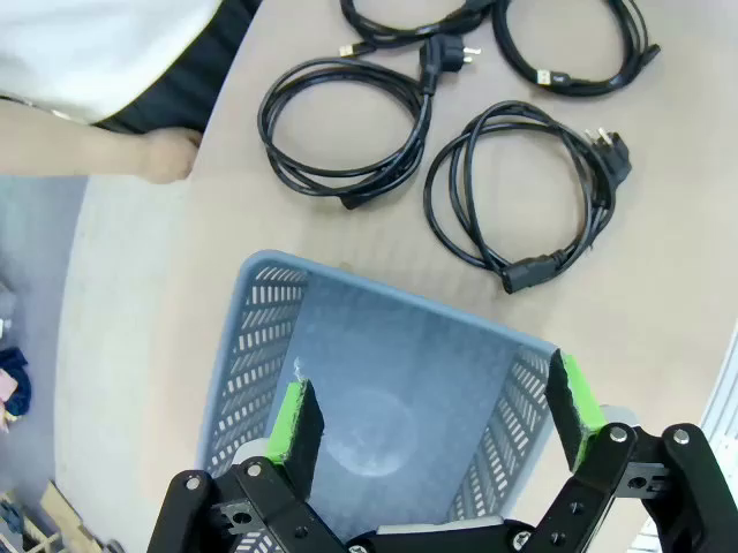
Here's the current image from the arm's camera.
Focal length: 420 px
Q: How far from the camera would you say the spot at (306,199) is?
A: about 39 cm
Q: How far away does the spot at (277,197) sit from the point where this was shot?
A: about 39 cm
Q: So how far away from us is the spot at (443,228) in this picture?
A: about 37 cm
